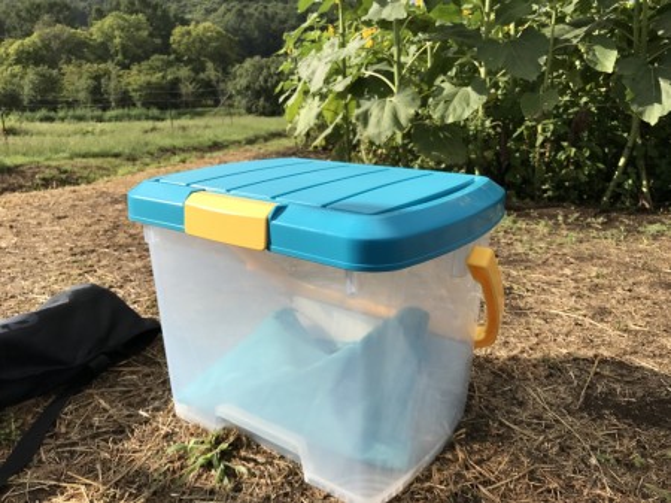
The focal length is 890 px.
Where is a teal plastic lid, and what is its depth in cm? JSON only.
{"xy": [340, 209], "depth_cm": 87.6}
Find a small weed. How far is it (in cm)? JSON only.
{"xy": [209, 457], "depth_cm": 101.9}
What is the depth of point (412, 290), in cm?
90.5
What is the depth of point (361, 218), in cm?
85.8
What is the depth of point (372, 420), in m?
0.92
